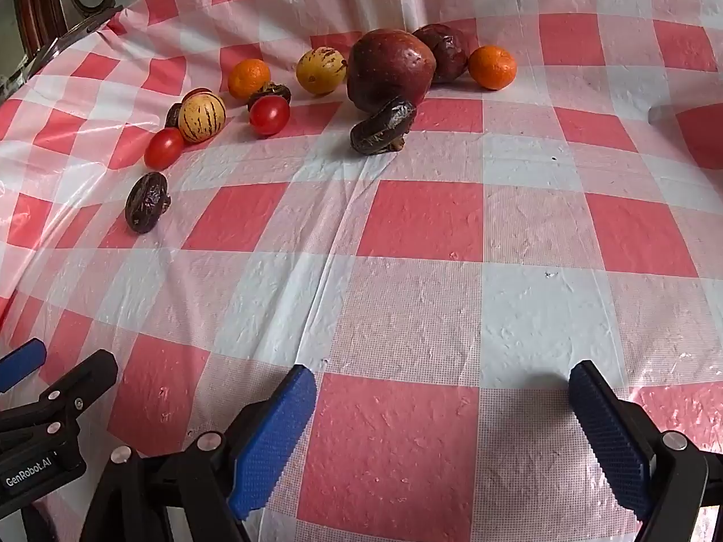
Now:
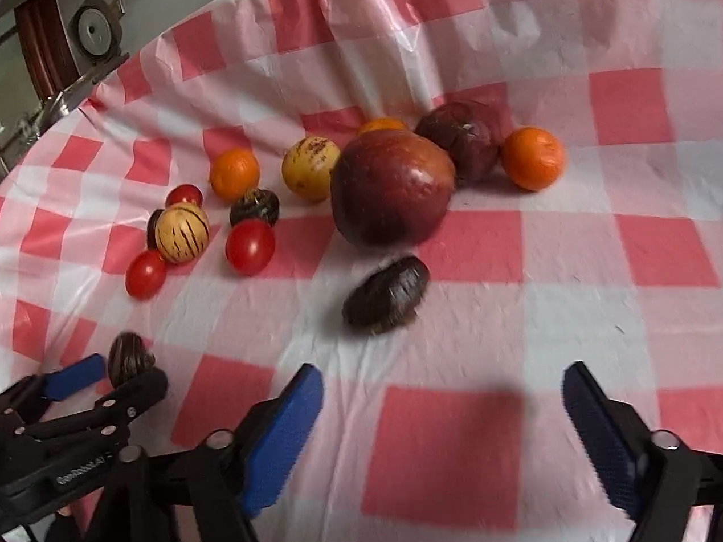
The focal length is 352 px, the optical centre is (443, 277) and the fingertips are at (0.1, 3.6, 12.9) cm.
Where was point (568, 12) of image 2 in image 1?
out of view
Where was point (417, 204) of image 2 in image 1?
[411, 70]
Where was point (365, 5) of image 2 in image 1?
out of view
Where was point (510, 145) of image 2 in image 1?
[476, 55]
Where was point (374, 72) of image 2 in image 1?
[376, 5]
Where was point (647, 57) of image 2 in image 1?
[586, 5]
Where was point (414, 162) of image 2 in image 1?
[411, 44]
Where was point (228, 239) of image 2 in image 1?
[249, 112]
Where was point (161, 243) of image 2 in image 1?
[185, 120]
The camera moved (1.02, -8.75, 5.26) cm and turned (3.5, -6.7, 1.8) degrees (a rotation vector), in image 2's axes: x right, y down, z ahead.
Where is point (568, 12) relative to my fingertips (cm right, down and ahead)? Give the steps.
In image 1: out of view, so can't triangulate
Depth by eye ≈ 16.1 cm
Right of the camera ≈ 7.7 cm
Down from the camera ≈ -16.4 cm
Offset = (right, down, depth) - fingertips = (7.7, -16.4, 16.1) - (0.1, 3.6, 12.9) = (7.6, -20.0, 3.2) cm
Between the fingers? no
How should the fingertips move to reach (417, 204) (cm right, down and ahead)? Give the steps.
In image 1: (411, 70)
Lens distortion: too large to triangulate
Depth by eye ≈ 15.2 cm
Right of the camera = (x - centre x) * depth / focal length = (417 - 443) * 15.2 / 352 = -1.1 cm
Down from the camera = (y - centre y) * depth / focal length = (204 - 277) * 15.2 / 352 = -3.2 cm
Offset = (right, down, depth) - fingertips = (-1.1, -3.2, 15.2) - (0.1, 3.6, 12.9) = (-1.2, -6.8, 2.3) cm
Between the fingers? no
